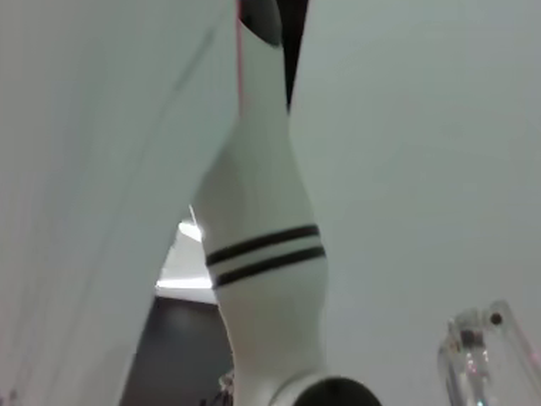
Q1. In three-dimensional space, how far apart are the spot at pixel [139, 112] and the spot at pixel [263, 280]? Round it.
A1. The distance is about 0.21 m.

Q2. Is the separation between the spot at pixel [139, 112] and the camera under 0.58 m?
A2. yes

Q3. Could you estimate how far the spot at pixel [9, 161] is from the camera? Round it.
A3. Depth: 0.21 m.

